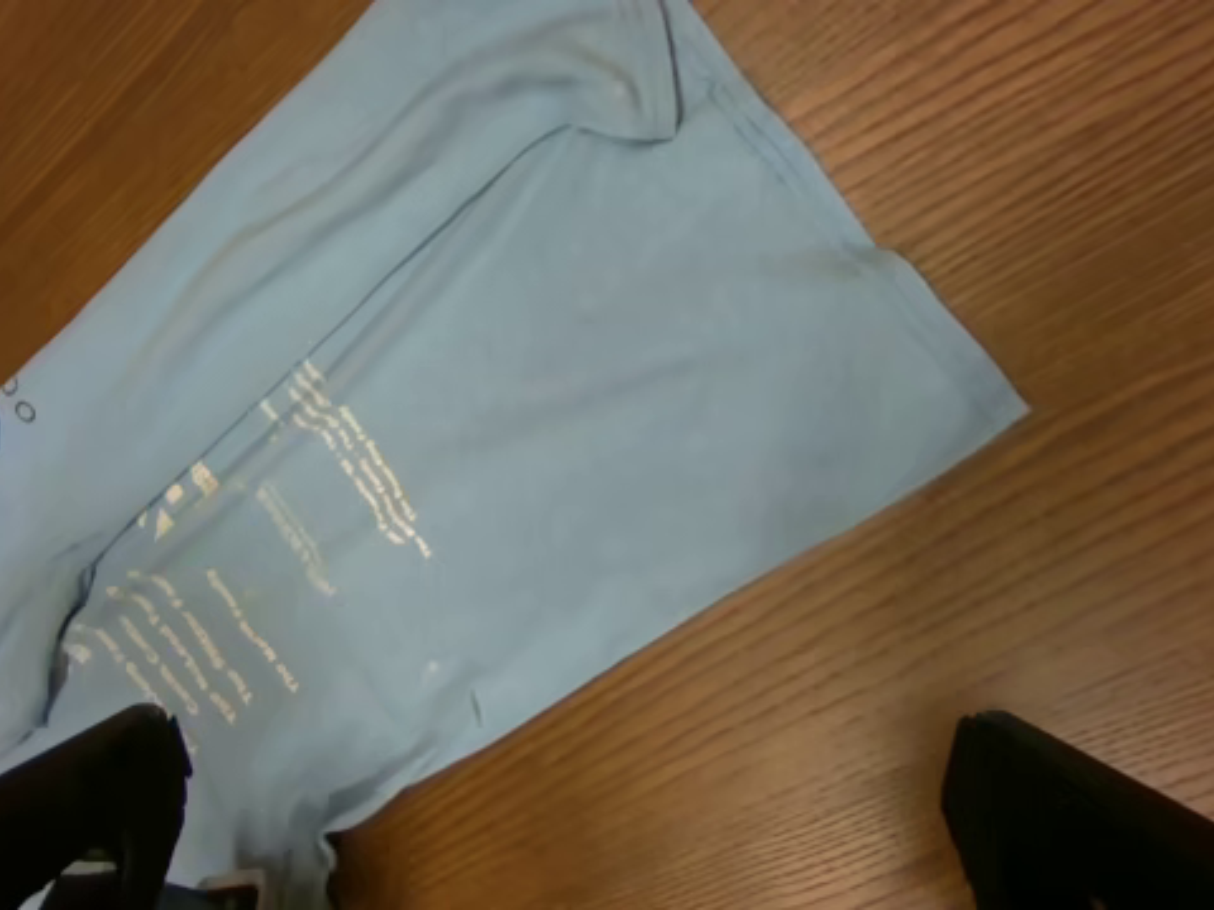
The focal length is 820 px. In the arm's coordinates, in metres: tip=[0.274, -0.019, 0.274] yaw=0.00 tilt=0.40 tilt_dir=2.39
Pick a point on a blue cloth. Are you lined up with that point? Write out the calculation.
Blue cloth: at (512, 362)
Where the gripper would land: (755, 434)
Offset right in the image ≈ -0.114 m
Offset up in the image ≈ 0.029 m
Image right, in the arm's axes = (cos(yaw), sin(yaw)) = (cos(0.00), sin(0.00)) = (1.000, 0.000)
Image up, in the arm's axes = (-sin(yaw), cos(yaw)) = (0.000, 1.000)
Move = offset right × image right + offset up × image up = -0.114 × (1.000, 0.000) + 0.029 × (0.000, 1.000) = (-0.114, 0.029) m
New position = tip + move = (0.274, -0.019) + (-0.114, 0.029) = (0.160, 0.010) m
Length of the move = √((-0.114)² + 0.029²) = 0.118 m
Lined up (within 0.02 m)? 0.118 ≥ 0.02, so no
